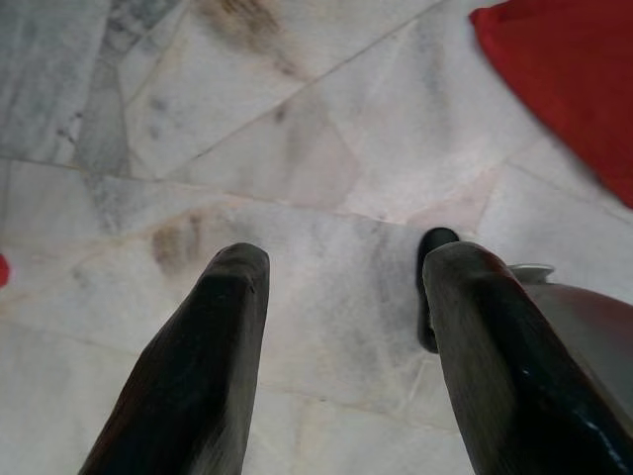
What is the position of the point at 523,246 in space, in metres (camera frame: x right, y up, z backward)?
(0.303, -0.013, -0.595)

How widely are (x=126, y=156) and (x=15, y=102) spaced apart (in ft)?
0.83

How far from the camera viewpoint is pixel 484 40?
577mm

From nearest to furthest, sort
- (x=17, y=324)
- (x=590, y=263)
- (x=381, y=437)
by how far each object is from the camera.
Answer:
(x=590, y=263), (x=381, y=437), (x=17, y=324)

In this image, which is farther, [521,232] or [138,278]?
[138,278]

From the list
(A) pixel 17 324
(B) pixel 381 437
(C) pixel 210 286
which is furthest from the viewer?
(A) pixel 17 324

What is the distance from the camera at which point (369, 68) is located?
2.059 feet

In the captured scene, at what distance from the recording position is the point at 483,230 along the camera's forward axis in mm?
604

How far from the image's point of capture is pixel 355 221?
0.64 m

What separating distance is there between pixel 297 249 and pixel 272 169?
13.7 centimetres

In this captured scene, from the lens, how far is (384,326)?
2.063 feet

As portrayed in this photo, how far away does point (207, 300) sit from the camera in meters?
0.07

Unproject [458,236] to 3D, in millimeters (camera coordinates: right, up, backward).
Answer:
(211, 3, -613)

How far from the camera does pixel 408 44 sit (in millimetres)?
618

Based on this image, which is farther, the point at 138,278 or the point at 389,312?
the point at 138,278

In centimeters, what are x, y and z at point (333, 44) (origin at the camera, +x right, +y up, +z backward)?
(2.0, 31.1, -63.5)

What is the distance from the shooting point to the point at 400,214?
0.62m

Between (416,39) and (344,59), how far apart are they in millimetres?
115

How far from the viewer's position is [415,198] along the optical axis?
0.62 meters

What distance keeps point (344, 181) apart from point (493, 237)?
0.795 feet

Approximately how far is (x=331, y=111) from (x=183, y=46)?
28.2 cm

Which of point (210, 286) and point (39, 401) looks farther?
point (39, 401)

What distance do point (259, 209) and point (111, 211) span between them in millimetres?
277
